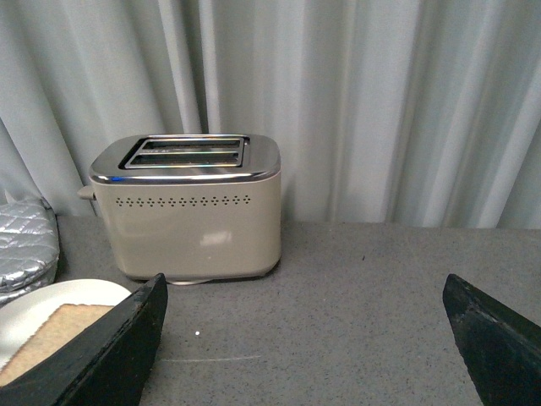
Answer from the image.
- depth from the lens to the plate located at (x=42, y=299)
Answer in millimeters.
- 440 mm.
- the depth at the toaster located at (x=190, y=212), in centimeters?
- 43 cm.
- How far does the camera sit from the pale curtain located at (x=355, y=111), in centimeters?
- 58 cm.
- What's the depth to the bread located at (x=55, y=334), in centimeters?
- 33 cm.
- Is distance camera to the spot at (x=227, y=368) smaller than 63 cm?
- Yep.
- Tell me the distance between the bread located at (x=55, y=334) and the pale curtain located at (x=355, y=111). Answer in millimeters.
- 529 mm.
